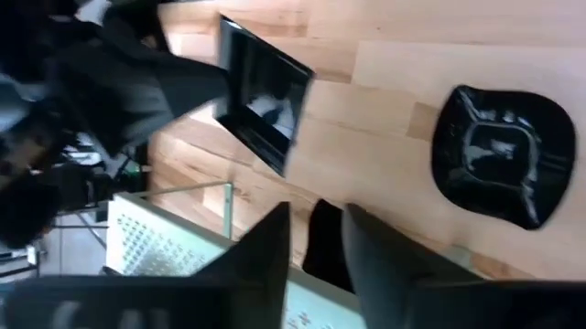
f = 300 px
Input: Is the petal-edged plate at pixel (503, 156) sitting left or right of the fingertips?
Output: The answer is right.
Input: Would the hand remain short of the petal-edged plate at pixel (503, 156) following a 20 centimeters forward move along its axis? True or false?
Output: false
